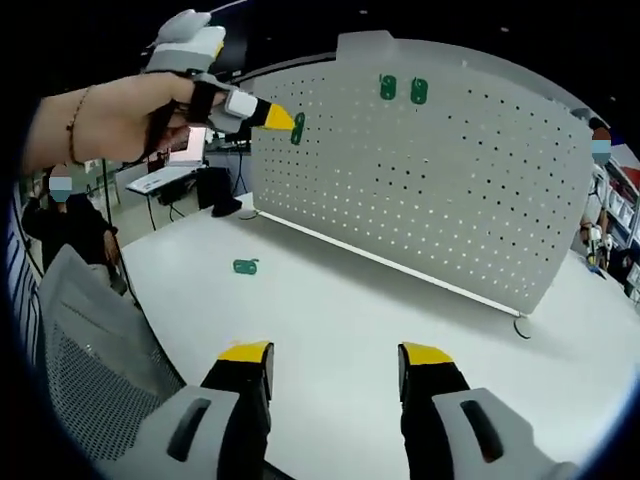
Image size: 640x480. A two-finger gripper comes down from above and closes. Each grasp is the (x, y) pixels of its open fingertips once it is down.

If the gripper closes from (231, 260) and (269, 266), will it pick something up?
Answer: No

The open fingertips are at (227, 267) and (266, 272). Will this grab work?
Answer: Yes

